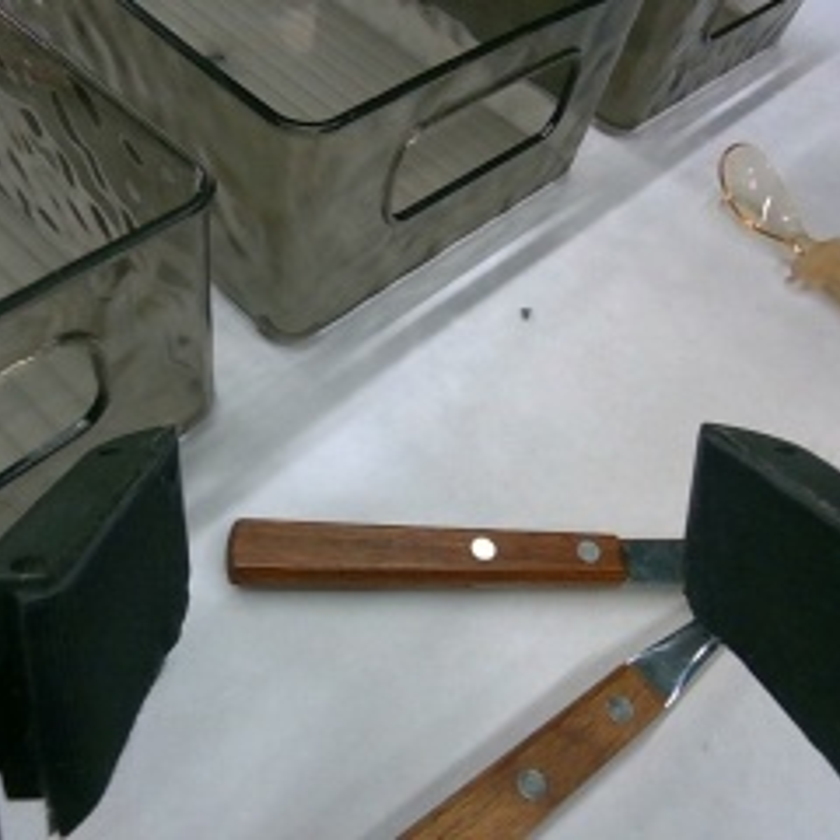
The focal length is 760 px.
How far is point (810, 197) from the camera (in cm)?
31.1
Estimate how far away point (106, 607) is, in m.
0.075
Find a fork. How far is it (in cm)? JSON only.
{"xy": [565, 736], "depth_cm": 16.4}
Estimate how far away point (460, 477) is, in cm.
21.1
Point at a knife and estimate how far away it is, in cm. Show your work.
Position in the image: (425, 554)
Edge pixels: (455, 530), (455, 586)
Apparent span = 586 - 530 = 56 px
Real span ≈ 1.4 cm
Depth = focal length · real span / apparent span = 760 · 1.4 / 56 = 19.0 cm
